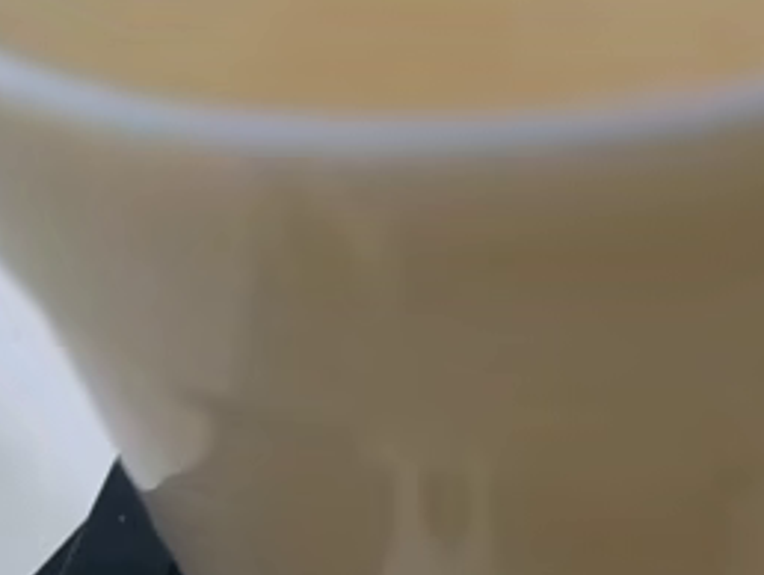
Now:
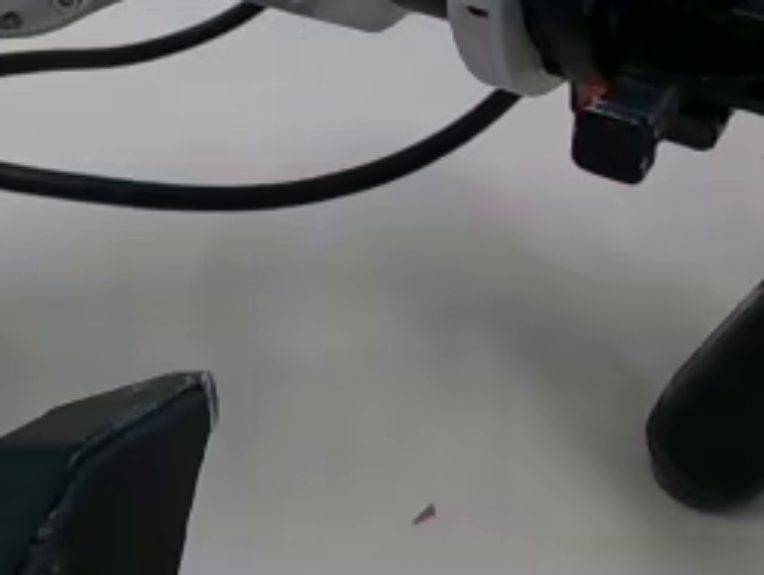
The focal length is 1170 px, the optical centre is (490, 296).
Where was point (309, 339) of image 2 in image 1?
out of view
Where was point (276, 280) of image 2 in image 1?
out of view
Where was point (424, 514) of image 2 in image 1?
out of view
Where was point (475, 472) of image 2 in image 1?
out of view
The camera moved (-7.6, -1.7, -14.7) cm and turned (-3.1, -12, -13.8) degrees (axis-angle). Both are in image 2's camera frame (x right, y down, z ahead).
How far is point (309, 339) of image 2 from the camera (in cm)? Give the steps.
Same point in image 1: out of view, so can't triangulate
Depth ≈ 29.4 cm
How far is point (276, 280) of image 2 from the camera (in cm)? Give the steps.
Same point in image 1: out of view, so can't triangulate
Depth ≈ 30.5 cm
